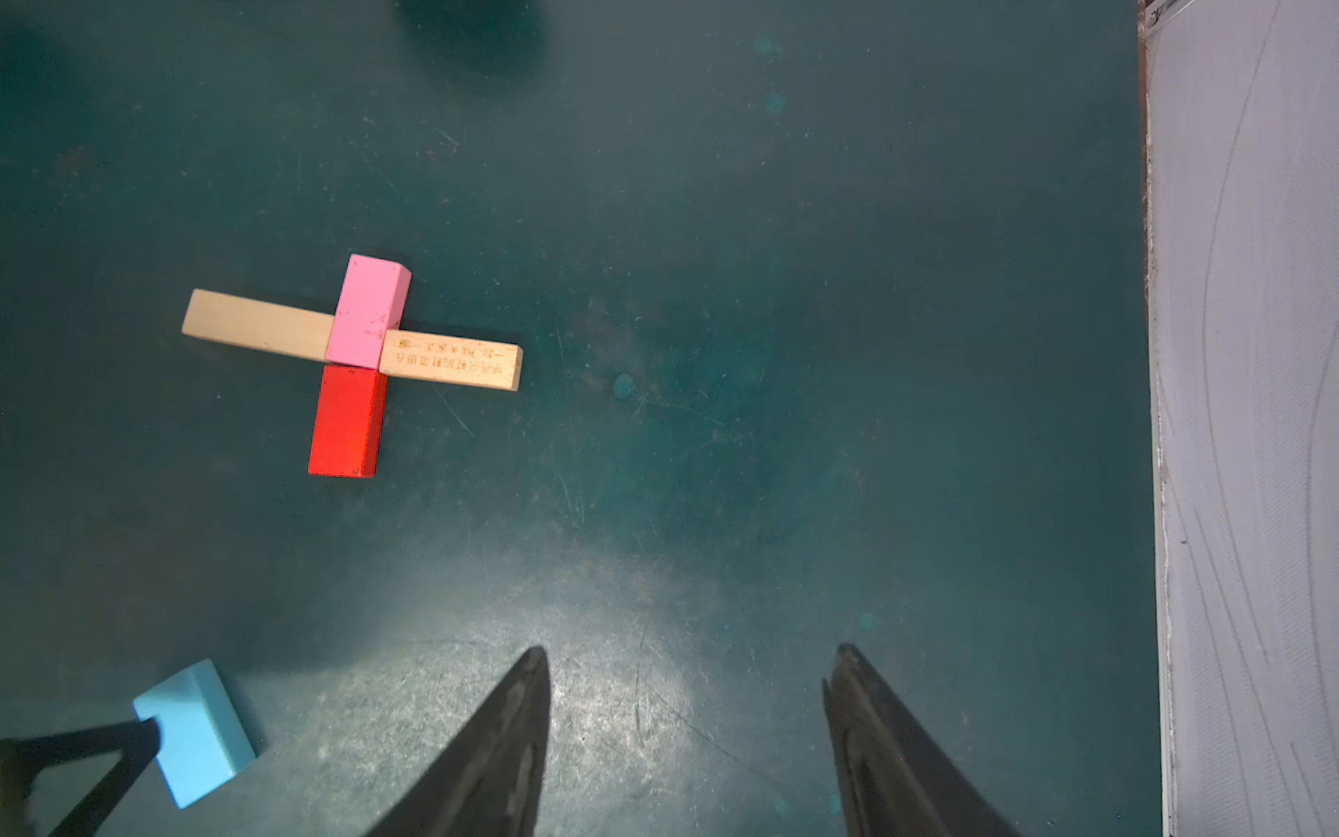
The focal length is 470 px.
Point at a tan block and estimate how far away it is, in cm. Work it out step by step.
Position in the image: (420, 356)
Edge pixels: (382, 351), (520, 368)
Apparent size = √((520 - 382)² + (368 - 351)²) = 139 px
Actual size ≈ 8.1 cm
Distance from the camera = focal length × actual size / apparent size = 470 × 8.1 / 139 = 27.4 cm
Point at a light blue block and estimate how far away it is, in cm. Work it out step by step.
Position in the image: (206, 751)
Edge pixels: (169, 678), (218, 786)
Apparent size = √((218 - 169)² + (786 - 678)²) = 119 px
Actual size ≈ 5.9 cm
Distance from the camera = focal length × actual size / apparent size = 470 × 5.9 / 119 = 23.3 cm
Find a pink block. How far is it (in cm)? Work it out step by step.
Position in the image: (374, 291)
Edge pixels: (355, 366), (382, 259)
Apparent size = √((382 - 355)² + (366 - 259)²) = 110 px
Actual size ≈ 6.3 cm
Distance from the camera = focal length × actual size / apparent size = 470 × 6.3 / 110 = 26.9 cm
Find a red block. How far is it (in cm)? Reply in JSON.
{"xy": [351, 408], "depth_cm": 27.4}
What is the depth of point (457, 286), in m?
0.304
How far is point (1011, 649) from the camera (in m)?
0.319
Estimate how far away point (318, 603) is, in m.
0.273
